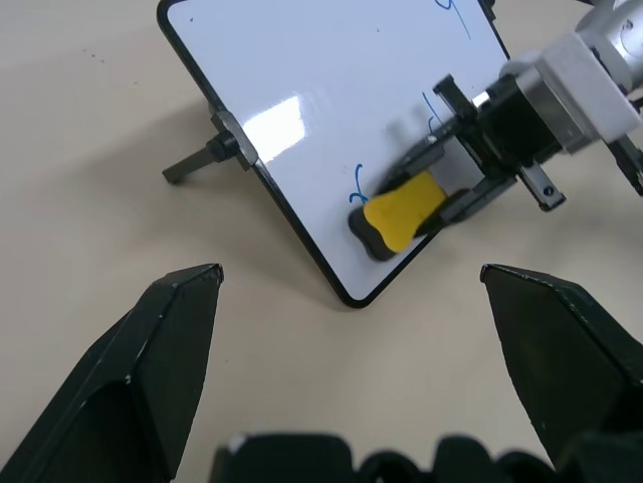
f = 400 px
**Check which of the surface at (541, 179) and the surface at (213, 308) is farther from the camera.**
The surface at (541, 179)

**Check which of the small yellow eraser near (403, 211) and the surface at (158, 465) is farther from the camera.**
The small yellow eraser near (403, 211)

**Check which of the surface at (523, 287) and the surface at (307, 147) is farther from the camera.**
The surface at (307, 147)

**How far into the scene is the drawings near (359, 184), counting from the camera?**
207 mm

